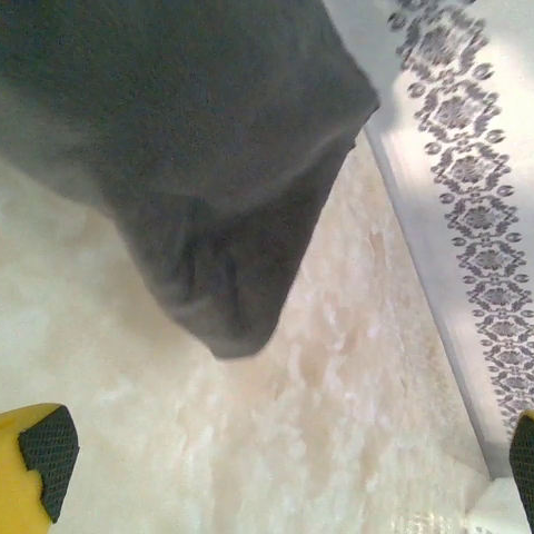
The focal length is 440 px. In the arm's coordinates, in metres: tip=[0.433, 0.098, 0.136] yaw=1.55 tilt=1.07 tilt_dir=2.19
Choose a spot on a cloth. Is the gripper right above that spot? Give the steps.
Cloth: at (203, 121)
Spot straight below the gripper: (22, 378)
Gap right in the image ~ 0.040 m
Gap up in the image ~ 0.102 m
Image right, in the arm's axes = (cos(yaw), sin(yaw)) = (cos(1.55), sin(1.55)) = (0.021, 1.000)
Image up, in the arm's axes = (-sin(yaw), cos(yaw)) = (-1.000, 0.021)
Move = gap right * image right + gap up * image up = 0.040 * (0.021, 1.000) + 0.102 * (-1.000, 0.021) = (-0.101, 0.042) m
New position = tip + move = (0.433, 0.098) + (-0.101, 0.042) = (0.332, 0.140) m
Length of the move = sqrt((-0.101)**2 + 0.042**2) = 0.109 m
Lined up (within 0.02 m)? 0.109 >= 0.02, so no
